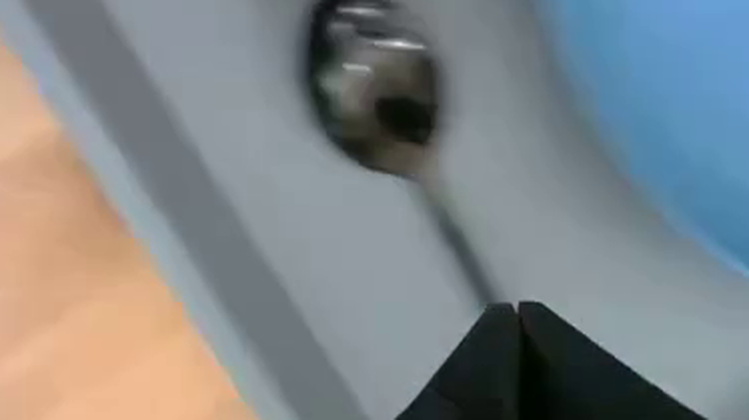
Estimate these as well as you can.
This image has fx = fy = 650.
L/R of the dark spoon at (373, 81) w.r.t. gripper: Left
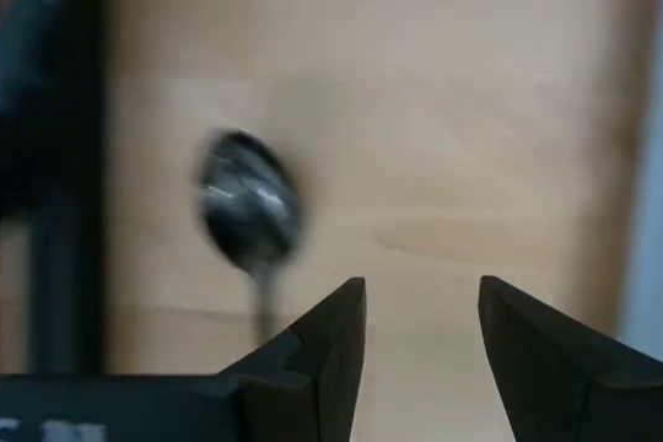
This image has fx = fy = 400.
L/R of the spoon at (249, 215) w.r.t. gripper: Left
